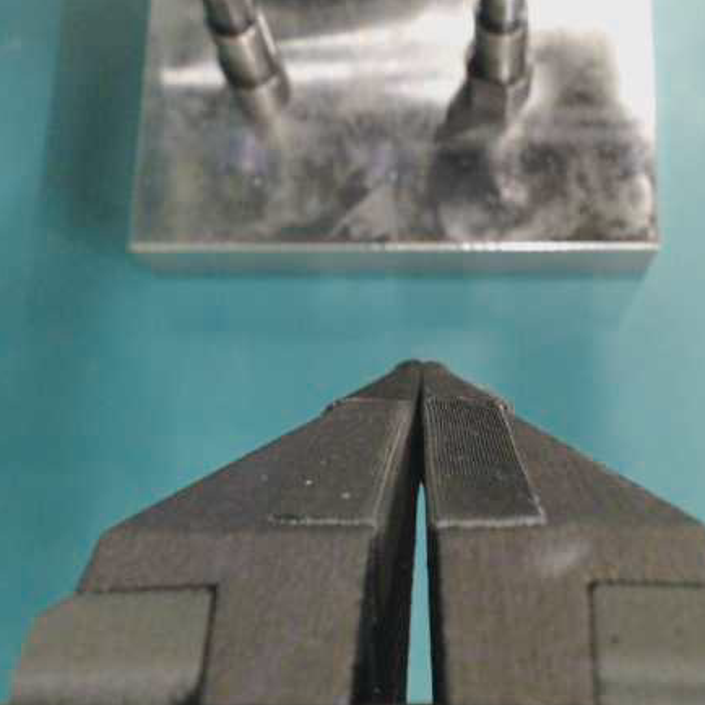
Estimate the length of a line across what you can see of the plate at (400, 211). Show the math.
Real size ≈ 15.1 cm
Edge pixels: (140, 119), (653, 119)
Size in pixels = 653 - 140 = 513 px
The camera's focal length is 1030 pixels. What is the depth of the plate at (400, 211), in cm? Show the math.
Distance from the camera = focal length × real size / size in pixels = 1030 × 15.1 / 513 = 30.3 cm
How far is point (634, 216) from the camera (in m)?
0.292
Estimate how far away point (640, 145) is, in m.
0.298
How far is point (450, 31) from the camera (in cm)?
30.9
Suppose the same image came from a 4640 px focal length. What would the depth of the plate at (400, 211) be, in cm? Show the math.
Distance from the camera = focal length × real size / size in pixels = 4640 × 15.1 / 513 = 136.6 cm
